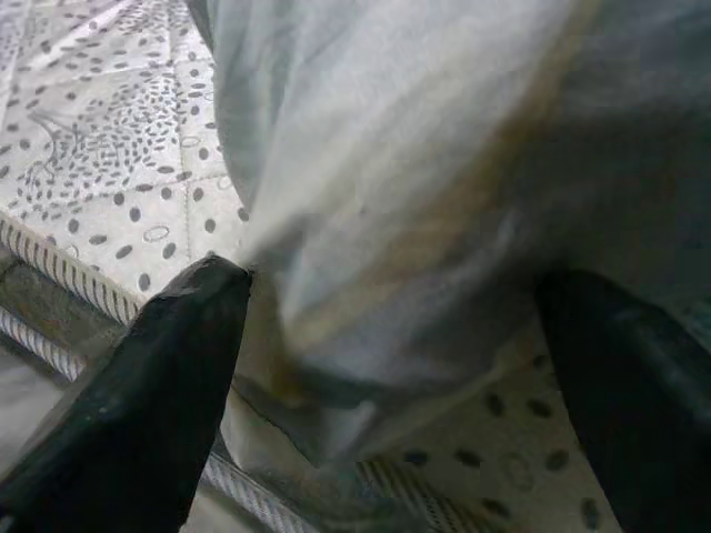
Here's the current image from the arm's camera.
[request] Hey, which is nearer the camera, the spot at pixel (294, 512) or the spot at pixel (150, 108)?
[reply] spot at pixel (294, 512)
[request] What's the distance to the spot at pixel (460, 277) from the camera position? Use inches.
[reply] 3.1
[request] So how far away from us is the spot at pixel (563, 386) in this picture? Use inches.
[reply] 3.3
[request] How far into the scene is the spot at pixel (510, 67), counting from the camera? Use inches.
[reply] 2.5
